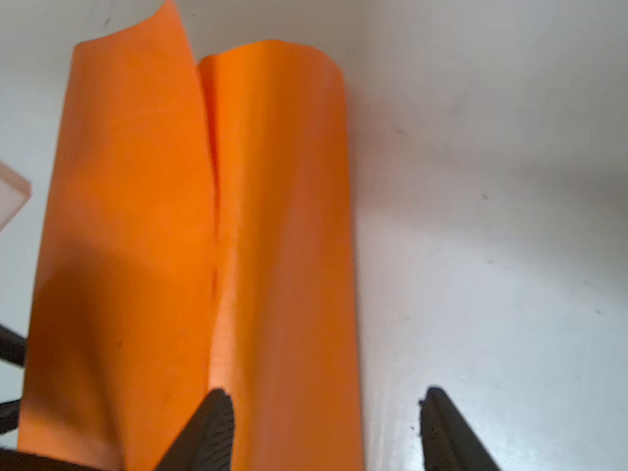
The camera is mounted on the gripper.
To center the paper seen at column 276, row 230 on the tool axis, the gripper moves sixteen millimetres left and two millimetres up.
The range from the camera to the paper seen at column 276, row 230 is one hundred fifty-one millimetres.
